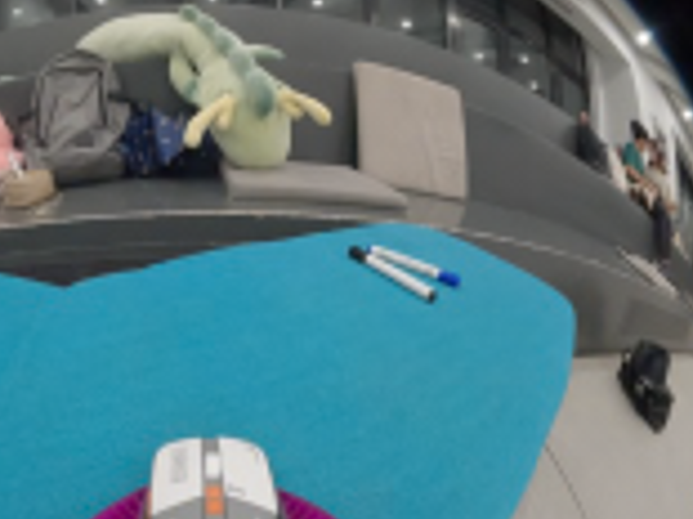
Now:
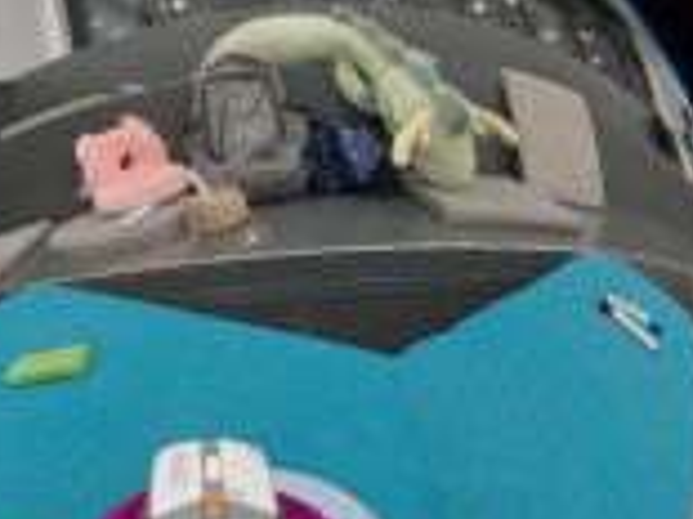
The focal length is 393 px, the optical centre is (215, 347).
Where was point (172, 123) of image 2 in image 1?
[16, 112]
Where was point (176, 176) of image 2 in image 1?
[5, 160]
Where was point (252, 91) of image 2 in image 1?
[85, 84]
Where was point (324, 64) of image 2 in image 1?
[162, 59]
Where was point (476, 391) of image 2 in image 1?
[109, 308]
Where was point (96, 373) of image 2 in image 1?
out of view
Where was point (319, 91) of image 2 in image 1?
[154, 84]
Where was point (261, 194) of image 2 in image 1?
[75, 176]
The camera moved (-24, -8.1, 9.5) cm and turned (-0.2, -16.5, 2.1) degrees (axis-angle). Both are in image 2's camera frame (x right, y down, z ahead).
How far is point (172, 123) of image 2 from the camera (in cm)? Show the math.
Match in image 1: (16, 112)
Lens distortion: too large to triangulate
Estimated depth ≈ 108.8 cm
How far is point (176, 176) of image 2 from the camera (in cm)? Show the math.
Match in image 1: (5, 160)
Lens distortion: too large to triangulate
Estimated depth ≈ 103.4 cm
